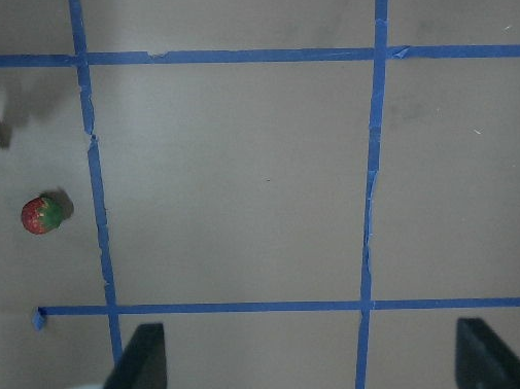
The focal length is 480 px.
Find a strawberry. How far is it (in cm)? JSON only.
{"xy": [41, 215], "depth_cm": 39.9}
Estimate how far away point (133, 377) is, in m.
0.115
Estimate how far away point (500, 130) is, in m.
0.408
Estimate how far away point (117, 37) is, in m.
0.382
